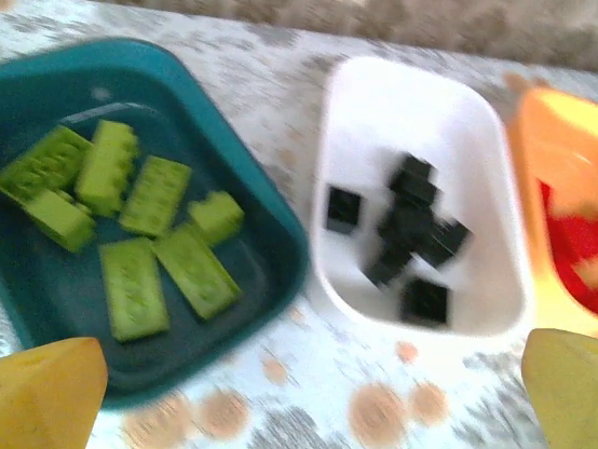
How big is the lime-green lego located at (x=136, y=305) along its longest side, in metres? 0.067 m
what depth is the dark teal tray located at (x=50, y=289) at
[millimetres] 273 mm
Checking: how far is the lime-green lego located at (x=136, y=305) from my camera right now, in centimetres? 27.4 cm
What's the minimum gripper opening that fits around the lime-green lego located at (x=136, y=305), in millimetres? 34 mm
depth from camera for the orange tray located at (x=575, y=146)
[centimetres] 46.6 cm
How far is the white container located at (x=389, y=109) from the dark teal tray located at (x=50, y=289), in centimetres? 32.6 cm
